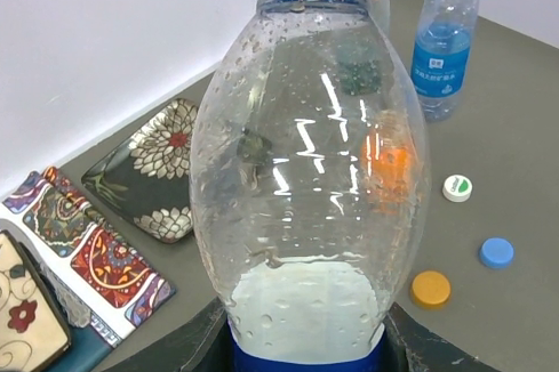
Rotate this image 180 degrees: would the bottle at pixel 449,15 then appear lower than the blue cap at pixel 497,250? yes
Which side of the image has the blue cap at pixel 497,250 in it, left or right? right
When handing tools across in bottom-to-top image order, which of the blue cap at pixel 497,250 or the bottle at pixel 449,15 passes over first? the blue cap
